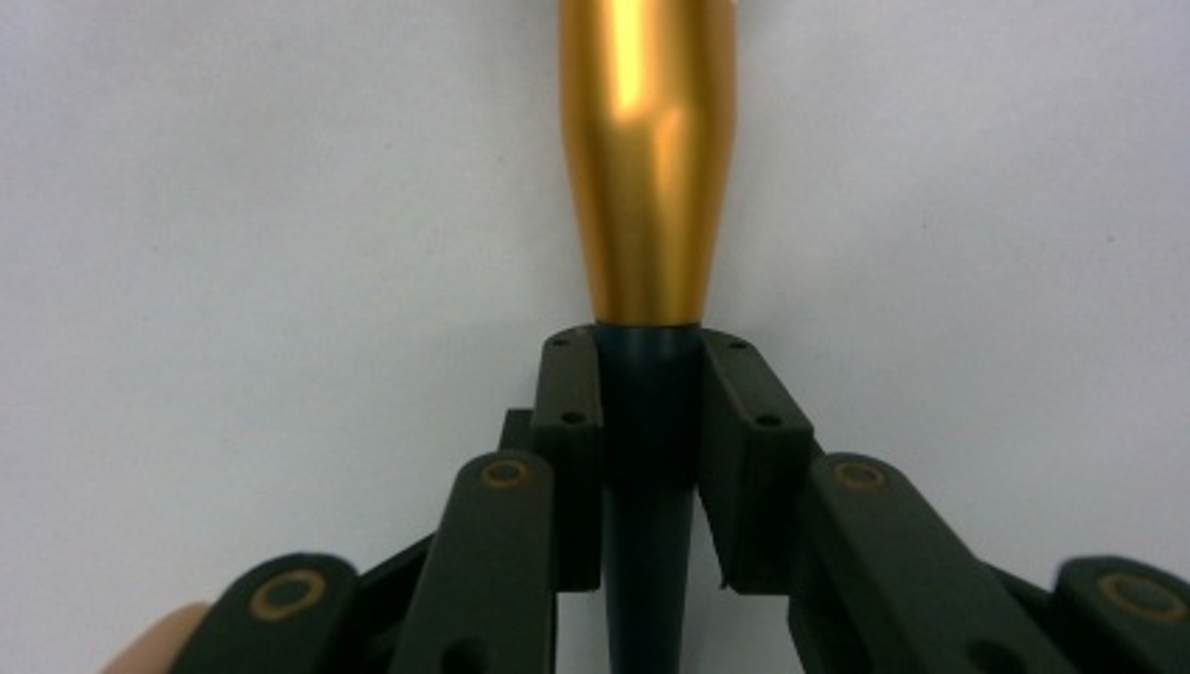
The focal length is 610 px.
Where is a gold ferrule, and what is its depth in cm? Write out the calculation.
Pixel: (646, 49)
Edge pixels: (568, 162), (728, 162)
Apparent size = 728 − 568 = 160 px
Real size ≈ 2.1 cm
Distance = focal length × real size / apparent size = 610 × 2.1 / 160 = 8.0 cm
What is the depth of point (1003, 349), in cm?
14.2
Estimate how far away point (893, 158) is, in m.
0.134
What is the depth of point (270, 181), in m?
0.135
